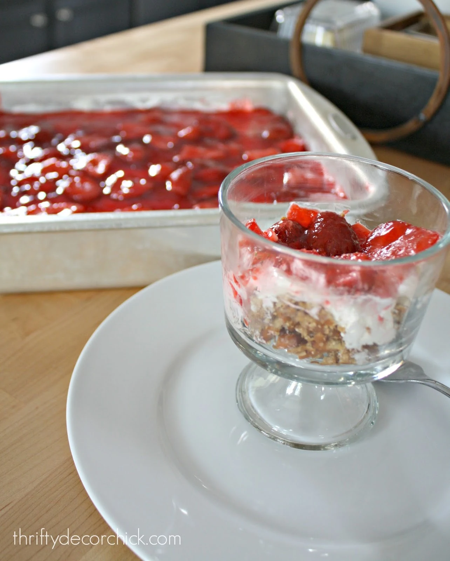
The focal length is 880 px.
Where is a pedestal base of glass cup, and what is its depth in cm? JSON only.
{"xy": [305, 410], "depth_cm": 40.1}
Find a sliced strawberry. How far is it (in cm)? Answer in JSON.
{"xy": [406, 244], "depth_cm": 36.2}
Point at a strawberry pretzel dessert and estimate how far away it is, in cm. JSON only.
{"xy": [326, 287], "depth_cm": 33.5}
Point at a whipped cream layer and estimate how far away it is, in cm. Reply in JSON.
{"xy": [322, 295], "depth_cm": 33.7}
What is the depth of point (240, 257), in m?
0.35
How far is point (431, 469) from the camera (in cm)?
37.3
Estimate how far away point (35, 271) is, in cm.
46.7
